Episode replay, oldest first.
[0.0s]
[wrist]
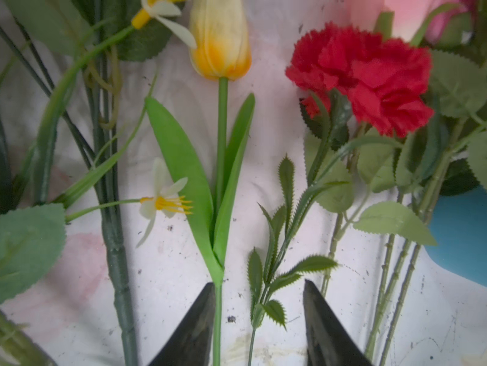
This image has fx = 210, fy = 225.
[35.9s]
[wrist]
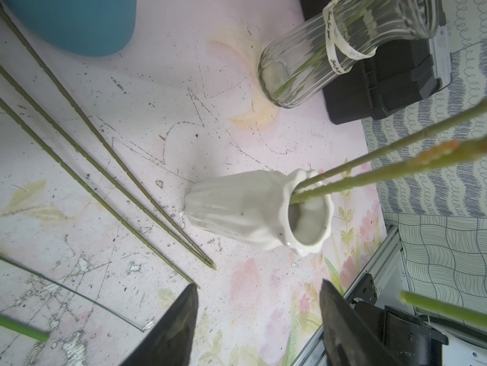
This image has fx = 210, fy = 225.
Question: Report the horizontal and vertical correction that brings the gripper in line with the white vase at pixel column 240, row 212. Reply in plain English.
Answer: Translate 0.5 in left and 0.0 in up.

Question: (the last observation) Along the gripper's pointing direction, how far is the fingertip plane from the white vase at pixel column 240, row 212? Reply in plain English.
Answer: Around 2.3 in to go.

